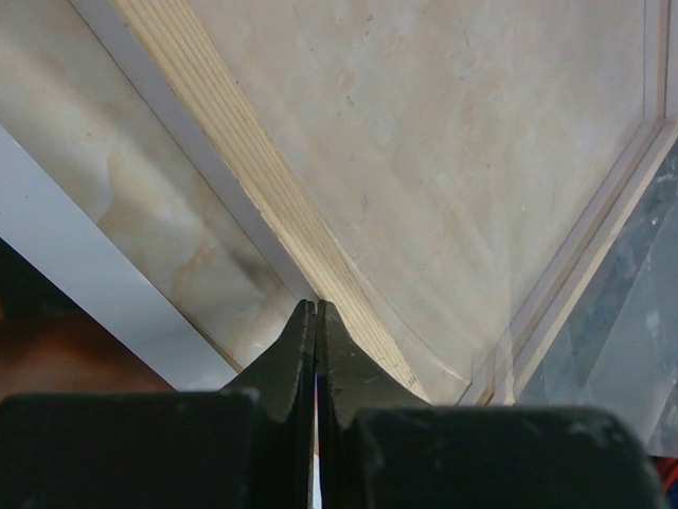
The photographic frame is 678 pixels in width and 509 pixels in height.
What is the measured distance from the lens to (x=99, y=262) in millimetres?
110

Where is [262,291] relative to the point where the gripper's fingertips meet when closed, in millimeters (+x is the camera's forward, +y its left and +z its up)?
(5, 19, 7)

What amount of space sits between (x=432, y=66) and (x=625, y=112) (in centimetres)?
23.3

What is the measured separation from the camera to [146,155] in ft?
0.38

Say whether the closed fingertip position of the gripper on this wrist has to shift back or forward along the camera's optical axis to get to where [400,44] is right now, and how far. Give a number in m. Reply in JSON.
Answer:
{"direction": "forward", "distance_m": 0.021}

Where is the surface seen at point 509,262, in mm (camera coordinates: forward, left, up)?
(274, -100, -5)

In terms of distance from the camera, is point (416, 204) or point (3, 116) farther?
point (416, 204)

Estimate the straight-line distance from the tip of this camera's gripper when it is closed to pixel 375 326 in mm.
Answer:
31

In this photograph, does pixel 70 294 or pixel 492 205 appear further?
pixel 492 205

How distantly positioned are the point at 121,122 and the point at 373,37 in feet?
0.31

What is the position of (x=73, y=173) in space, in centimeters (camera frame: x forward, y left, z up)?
(10.6, 6.4, 1.9)

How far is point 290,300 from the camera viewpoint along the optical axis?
16.4 centimetres

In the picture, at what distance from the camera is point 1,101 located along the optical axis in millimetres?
93

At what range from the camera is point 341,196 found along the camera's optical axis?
169 mm

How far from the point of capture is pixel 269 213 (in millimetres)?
127

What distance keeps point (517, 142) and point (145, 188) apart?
19.8 centimetres

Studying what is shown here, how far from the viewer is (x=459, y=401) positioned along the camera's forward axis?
0.28m

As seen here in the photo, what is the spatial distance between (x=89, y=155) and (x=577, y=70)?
0.27 meters

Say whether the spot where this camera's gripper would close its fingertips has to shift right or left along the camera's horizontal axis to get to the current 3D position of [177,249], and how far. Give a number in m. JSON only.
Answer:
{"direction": "left", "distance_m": 0.039}

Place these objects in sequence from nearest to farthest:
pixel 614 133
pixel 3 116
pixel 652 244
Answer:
pixel 3 116, pixel 614 133, pixel 652 244

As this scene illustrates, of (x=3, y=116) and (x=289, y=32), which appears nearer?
(x=3, y=116)

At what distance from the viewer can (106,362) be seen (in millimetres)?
118

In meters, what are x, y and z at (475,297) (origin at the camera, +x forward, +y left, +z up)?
(0.258, -0.075, -0.024)

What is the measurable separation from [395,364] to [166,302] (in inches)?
3.82

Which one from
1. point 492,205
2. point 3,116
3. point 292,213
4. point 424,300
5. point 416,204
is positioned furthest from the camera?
point 492,205

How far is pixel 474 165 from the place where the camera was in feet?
0.73

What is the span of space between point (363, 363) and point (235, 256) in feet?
0.22
